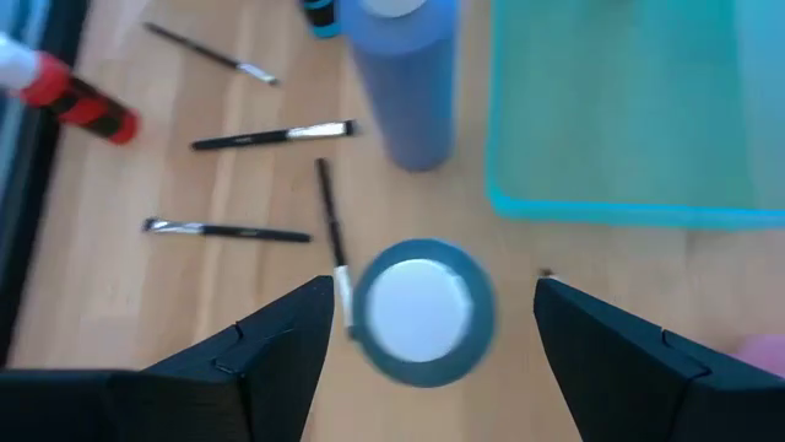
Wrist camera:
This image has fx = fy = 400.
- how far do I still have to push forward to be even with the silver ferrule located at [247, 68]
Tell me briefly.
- Approximately 24.4 cm.
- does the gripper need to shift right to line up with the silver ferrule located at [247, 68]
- No
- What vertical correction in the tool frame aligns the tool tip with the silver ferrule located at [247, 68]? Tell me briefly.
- A correction of 6.6 cm up.
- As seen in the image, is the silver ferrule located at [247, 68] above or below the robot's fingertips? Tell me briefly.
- The silver ferrule located at [247, 68] appears above the robot's fingertips in the image.
